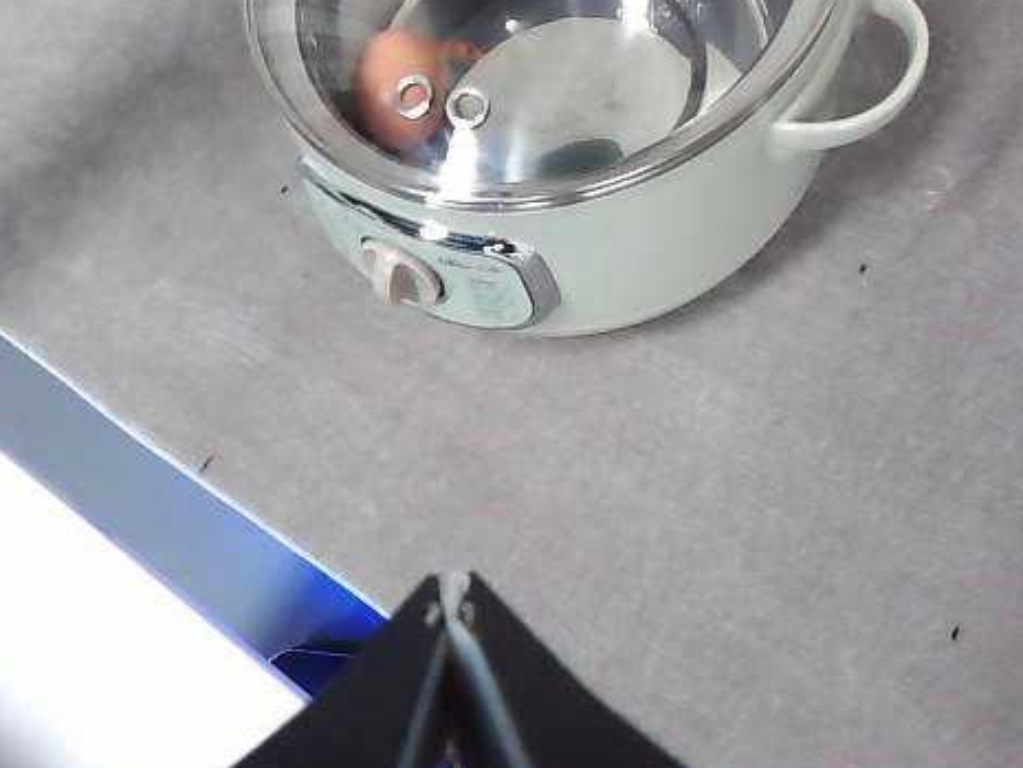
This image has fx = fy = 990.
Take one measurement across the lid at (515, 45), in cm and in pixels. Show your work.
True span ≈ 21.6 cm
Edge pixels: (254, 45), (810, 45)
Apparent span = 810 - 254 = 556 px
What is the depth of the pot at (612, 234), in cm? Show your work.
True span ≈ 22.9 cm
Edge pixels: (282, 111), (903, 111)
Apparent span = 903 - 282 = 621 px
Depth = focal length · true span / apparent span = 990 · 22.9 / 621 = 36.5 cm
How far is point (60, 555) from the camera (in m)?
0.59
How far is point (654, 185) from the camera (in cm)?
35.3
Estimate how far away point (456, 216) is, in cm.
36.6
